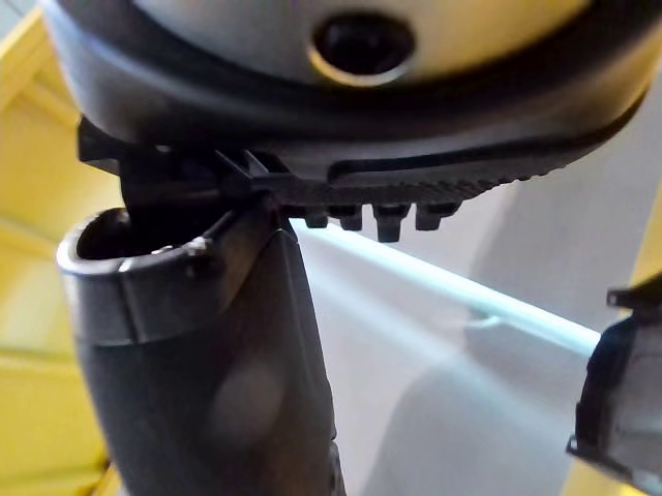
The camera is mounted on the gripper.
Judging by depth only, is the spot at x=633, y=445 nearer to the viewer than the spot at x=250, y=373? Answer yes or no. No
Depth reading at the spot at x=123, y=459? 2.4 in
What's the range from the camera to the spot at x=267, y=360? 2.6 in
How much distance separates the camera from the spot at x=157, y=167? 2.4 in
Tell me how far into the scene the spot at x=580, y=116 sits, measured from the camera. 2.0 in
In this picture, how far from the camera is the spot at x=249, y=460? 2.5 in
